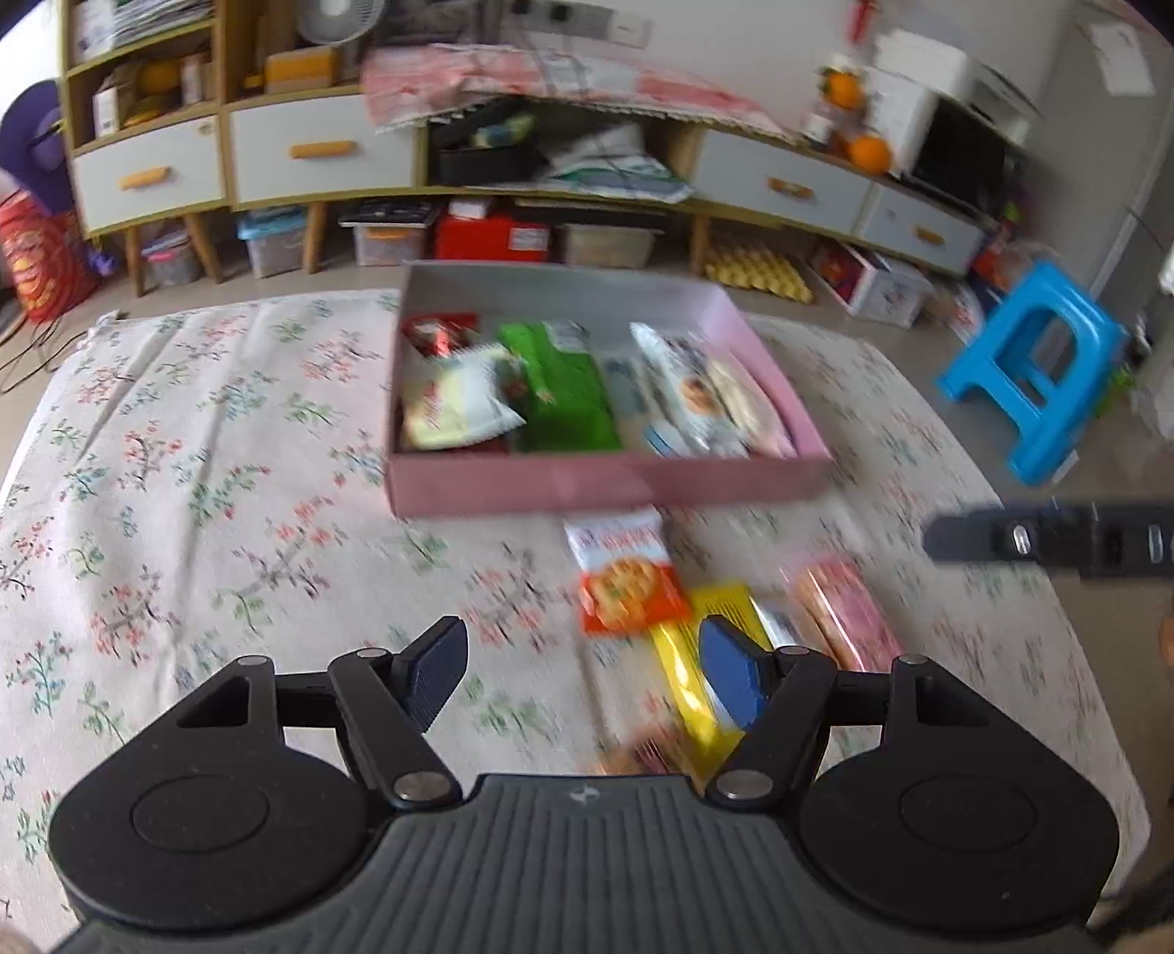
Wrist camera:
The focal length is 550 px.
> A helper must lay a rope straight from the camera to one object. Which requires the longest rope, the glossy orange biscuit packet at (629, 588) or the blue plastic stool at (996, 359)?
the blue plastic stool
> If the glossy orange biscuit packet at (629, 588) is struck on the side facing away from the blue plastic stool at (996, 359), which way does it get knocked from the camera's view, right or left?
right
> To move the view from the blue plastic stool at (996, 359) over to the glossy orange biscuit packet at (629, 588), should the camera pan left or right?
left
> If someone wrongly assumed the glossy orange biscuit packet at (629, 588) and the blue plastic stool at (996, 359) were equally far from the camera, would they underestimate or overestimate how big the blue plastic stool at (996, 359) is compared with the glossy orange biscuit packet at (629, 588)?
underestimate
> With a close-up lens at one fixed working distance, which of the glossy orange biscuit packet at (629, 588) or the box at (874, 286) would take less scanning to image completely?
the glossy orange biscuit packet
